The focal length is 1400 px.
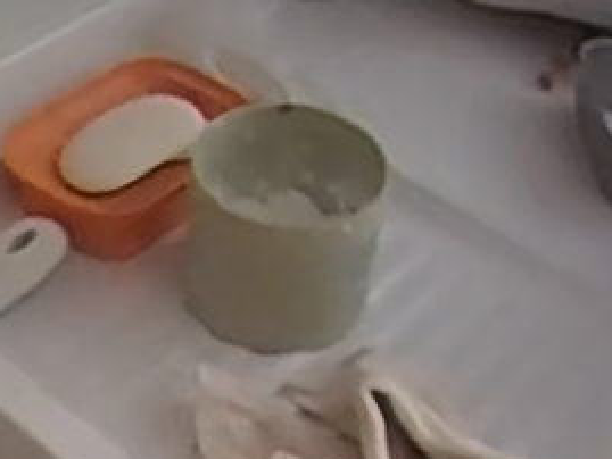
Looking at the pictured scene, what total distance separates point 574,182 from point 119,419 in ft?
0.962

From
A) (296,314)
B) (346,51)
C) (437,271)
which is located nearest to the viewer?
(296,314)

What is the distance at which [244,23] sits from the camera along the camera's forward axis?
2.705 ft

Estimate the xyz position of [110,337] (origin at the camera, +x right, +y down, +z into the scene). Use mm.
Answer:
(-94, 52, 666)

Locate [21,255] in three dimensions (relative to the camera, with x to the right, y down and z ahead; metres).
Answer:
(-0.143, 0.013, 0.696)

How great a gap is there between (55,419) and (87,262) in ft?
0.348

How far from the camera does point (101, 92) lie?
77.8 centimetres

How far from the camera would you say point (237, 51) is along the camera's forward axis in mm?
817

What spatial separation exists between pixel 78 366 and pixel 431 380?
16.5 centimetres

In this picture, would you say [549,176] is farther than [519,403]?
Yes

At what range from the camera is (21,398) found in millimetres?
619

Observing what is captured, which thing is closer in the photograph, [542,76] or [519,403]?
[519,403]

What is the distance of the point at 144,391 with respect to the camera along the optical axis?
0.638 metres

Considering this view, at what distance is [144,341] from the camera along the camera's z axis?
0.661m

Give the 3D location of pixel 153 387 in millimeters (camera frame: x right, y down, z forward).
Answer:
(-70, 73, 638)

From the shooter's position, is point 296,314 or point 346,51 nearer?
point 296,314

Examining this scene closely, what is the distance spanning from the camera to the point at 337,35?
87.5cm

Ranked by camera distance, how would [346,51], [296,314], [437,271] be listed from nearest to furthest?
[296,314]
[437,271]
[346,51]

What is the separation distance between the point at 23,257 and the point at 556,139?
30.6 cm

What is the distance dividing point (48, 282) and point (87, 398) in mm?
75

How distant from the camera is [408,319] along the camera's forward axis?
72.3cm

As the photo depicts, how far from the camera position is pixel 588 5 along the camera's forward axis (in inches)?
34.02

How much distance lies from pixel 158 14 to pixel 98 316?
0.762 feet
